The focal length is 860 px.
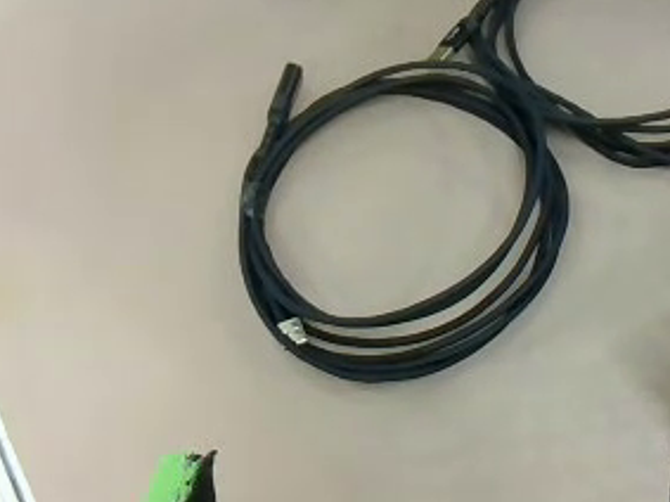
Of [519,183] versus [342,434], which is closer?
[342,434]

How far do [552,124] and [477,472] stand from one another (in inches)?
7.29

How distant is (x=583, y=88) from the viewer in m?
0.442

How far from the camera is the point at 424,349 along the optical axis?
0.392 meters

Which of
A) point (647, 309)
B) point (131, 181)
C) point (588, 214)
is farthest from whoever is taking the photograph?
point (131, 181)

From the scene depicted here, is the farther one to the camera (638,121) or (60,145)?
(60,145)

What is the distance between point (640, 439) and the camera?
0.365 m

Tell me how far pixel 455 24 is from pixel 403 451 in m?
0.228

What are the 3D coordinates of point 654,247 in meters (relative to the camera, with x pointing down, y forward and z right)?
(-0.001, 0.399, 0.155)

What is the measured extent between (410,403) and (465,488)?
0.048m

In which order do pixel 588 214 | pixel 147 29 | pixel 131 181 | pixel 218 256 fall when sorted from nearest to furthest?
pixel 588 214, pixel 218 256, pixel 131 181, pixel 147 29

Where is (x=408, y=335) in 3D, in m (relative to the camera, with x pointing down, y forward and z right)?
(0.039, 0.400, 0.034)

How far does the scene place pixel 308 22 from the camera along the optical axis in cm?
49.9

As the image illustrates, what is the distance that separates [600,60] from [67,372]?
1.097 ft

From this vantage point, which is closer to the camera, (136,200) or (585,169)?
(585,169)

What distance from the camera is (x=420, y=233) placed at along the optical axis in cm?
42.9

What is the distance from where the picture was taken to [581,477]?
0.364m

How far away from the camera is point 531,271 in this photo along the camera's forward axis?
15.66 inches

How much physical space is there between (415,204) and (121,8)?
249 millimetres

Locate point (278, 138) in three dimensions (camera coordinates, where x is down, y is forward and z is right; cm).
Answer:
(-6.0, 46.0, -3.1)

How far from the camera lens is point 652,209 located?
0.407 metres

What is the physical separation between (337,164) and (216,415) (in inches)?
5.73

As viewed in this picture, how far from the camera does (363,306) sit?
420 millimetres
